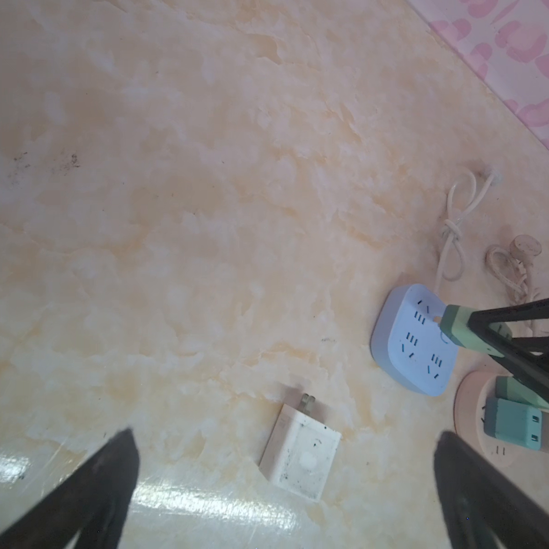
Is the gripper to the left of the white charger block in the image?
yes
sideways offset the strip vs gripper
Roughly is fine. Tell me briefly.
0.14 meters right or so.
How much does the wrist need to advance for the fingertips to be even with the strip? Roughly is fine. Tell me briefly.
0.20 meters in the pointing direction.
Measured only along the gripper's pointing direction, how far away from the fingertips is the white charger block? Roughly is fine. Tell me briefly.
Something like 0.11 meters.
